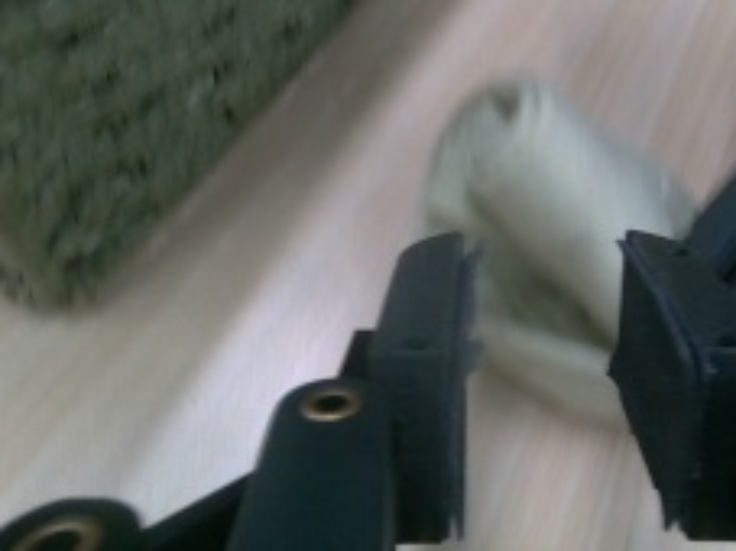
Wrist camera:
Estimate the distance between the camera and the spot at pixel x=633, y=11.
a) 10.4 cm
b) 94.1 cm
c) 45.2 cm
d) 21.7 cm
d
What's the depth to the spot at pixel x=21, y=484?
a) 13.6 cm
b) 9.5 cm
a
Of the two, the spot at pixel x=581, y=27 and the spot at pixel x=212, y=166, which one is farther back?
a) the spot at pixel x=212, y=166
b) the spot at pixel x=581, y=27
b
